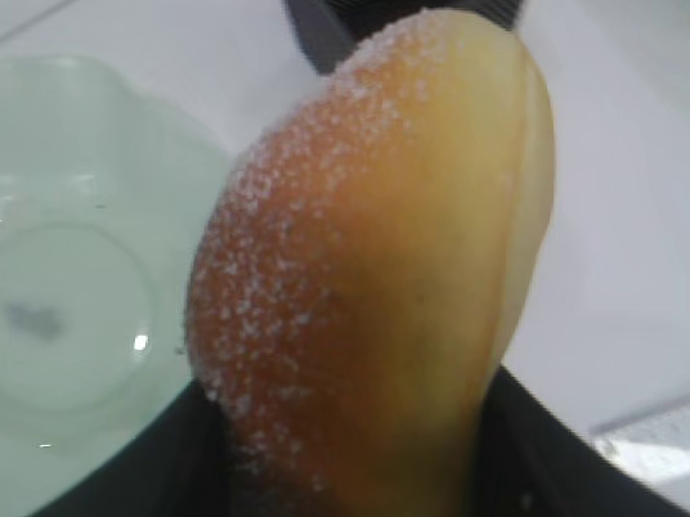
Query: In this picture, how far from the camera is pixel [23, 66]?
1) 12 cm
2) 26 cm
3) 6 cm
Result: 2
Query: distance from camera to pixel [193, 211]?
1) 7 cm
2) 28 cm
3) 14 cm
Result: 2
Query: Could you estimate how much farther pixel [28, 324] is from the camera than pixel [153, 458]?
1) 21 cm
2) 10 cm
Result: 1
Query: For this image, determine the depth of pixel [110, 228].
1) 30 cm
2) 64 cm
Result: 1
